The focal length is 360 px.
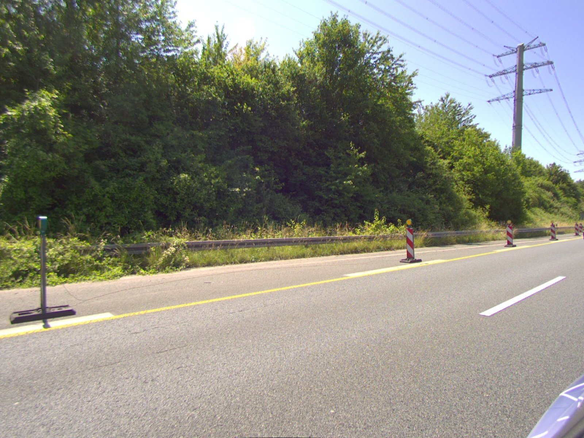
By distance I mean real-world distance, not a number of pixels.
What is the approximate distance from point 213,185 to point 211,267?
5772mm

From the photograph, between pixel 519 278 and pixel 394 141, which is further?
pixel 394 141

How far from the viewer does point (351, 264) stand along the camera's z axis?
1211 centimetres

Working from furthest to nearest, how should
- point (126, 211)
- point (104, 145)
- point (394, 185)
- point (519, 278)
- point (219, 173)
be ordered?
point (394, 185) > point (219, 173) > point (104, 145) > point (126, 211) > point (519, 278)

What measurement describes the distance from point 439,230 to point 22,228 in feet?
70.2

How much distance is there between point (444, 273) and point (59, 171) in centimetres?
1159

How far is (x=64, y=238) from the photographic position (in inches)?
430

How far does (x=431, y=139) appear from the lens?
1489 inches

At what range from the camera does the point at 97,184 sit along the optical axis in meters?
12.4

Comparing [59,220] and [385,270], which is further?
[59,220]

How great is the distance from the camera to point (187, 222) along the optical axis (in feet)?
49.2

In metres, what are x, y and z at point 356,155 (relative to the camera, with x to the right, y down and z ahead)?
(4.39, -4.16, 24.76)

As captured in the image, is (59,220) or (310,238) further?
(310,238)

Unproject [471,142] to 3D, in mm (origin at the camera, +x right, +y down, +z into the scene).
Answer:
(17363, -7172, 35540)

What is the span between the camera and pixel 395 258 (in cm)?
1364

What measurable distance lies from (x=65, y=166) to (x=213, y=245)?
16.8ft

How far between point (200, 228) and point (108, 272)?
16.1 feet

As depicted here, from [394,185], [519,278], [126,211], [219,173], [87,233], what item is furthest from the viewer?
[394,185]

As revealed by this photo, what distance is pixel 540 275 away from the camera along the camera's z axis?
32.0ft

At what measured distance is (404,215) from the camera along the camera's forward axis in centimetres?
2391

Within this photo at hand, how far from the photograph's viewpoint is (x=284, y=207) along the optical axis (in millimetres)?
19123

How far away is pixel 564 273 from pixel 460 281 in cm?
371

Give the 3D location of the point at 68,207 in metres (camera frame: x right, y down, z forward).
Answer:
(-7.37, -0.37, 11.73)
